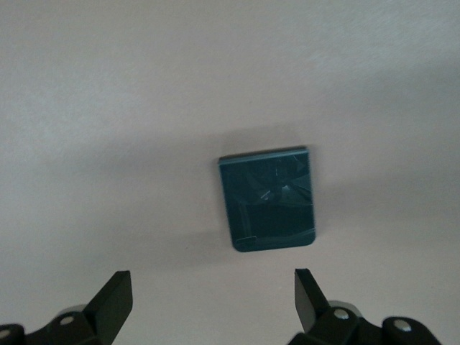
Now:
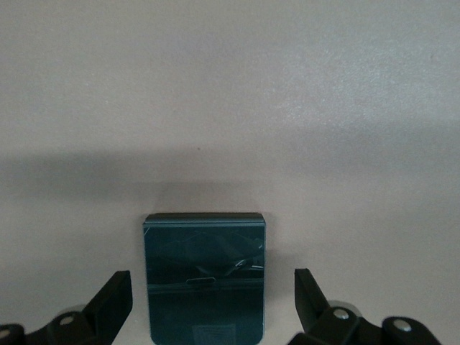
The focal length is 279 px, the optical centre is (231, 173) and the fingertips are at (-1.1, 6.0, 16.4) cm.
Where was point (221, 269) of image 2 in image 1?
[279, 190]
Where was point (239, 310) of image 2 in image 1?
[296, 221]
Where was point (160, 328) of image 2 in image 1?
[239, 238]
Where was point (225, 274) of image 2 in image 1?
[282, 194]
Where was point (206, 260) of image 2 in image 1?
[267, 184]
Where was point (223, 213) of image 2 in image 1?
[276, 149]
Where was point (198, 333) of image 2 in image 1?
[267, 240]
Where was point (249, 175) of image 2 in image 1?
[293, 117]
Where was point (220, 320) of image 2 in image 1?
[282, 229]
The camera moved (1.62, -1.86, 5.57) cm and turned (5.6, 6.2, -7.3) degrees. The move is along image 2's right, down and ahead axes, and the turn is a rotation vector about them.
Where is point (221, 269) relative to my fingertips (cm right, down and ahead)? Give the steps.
In image 1: (279, 190)
Lens distortion: small
Corrected for the turn = (279, 190) rotated by (-5.6, -6.2, 7.3) degrees = (245, 221)
Parallax in y = 221 - 269 = -48 px
Pixels from centre = 221 - 173 = 48 px
Depth = (focal length · move down - pixels from centre · move ahead) / parallax = (279 · (-1.86) - 48 · 5.57) / (-48) = (-518.94 - 267.36) / (-48) = -786.3 / (-48) = 16.4 cm
Right of the camera = (x - centre x) · depth / focal length = (221 - 231) · 16.4 / 279 = -0.6 cm
Down from the camera = (y - centre y) · depth / focal length = (269 - 173) · 16.4 / 279 = 5.6 cm
From the fingertips = (right, down, depth) - fingertips = (-0.6, 5.6, 16.4) - (-1.1, 6.0, 16.4) = (0.5, -0.4, 0.0) cm
If I closed now, would that point be between the fingertips? yes
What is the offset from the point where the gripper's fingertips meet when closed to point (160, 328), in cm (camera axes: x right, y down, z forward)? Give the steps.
In image 1: (239, 238)
Lens distortion: small
Corrected for the turn = (239, 238) rotated by (-5.6, -6.2, 7.3) degrees = (198, 266)
Parallax in y = 266 - 328 = -62 px
Pixels from centre = 266 - 173 = 93 px
Depth = (focal length · move down - pixels from centre · move ahead) / parallax = (279 · (-1.86) - 93 · 5.57) / (-62) = (-518.94 - 518.01) / (-62) = -1036.95 / (-62) = 16.7 cm
Right of the camera = (x - centre x) · depth / focal length = (160 - 231) · 16.7 / 279 = -4.2 cm
Down from the camera = (y - centre y) · depth / focal length = (328 - 173) · 16.7 / 279 = 9.3 cm
From the fingertips = (right, down, depth) - fingertips = (-4.2, 9.3, 16.7) - (-1.1, 6.0, 16.4) = (-3.1, 3.3, 0.3) cm
If I closed now, would that point be between the fingertips? no
